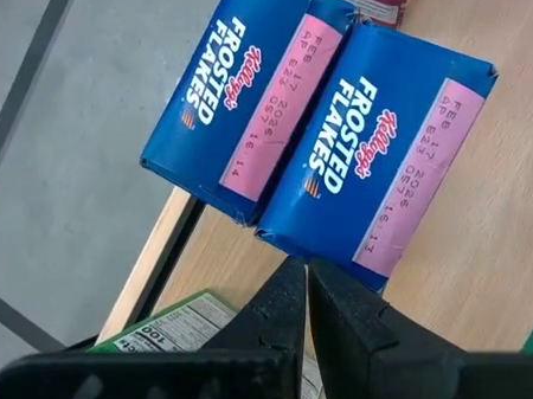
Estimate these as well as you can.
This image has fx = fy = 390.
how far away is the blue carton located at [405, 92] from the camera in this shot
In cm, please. 9.9 cm
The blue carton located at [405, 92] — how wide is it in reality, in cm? 3.8 cm
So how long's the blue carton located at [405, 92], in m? 0.062 m
